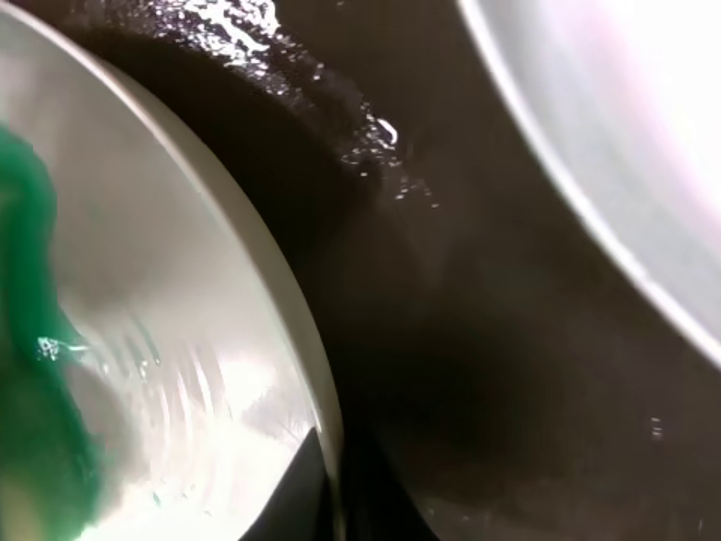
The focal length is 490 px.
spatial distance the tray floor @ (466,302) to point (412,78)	3.7 centimetres.
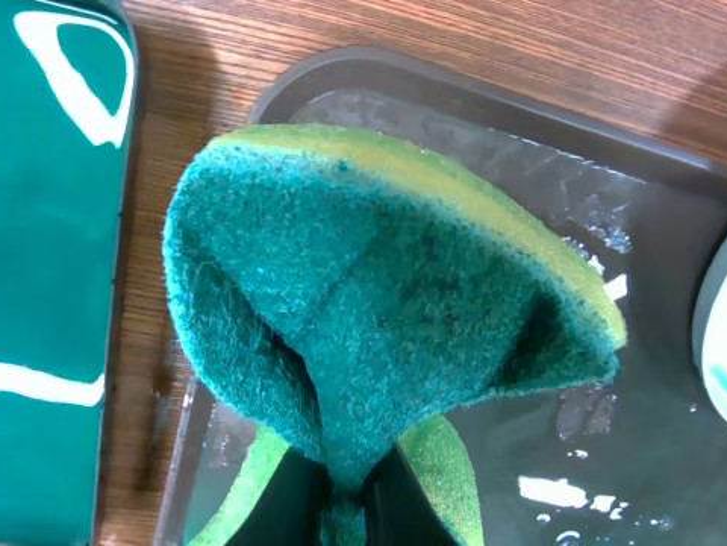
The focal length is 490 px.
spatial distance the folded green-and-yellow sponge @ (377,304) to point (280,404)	2.2 centimetres.
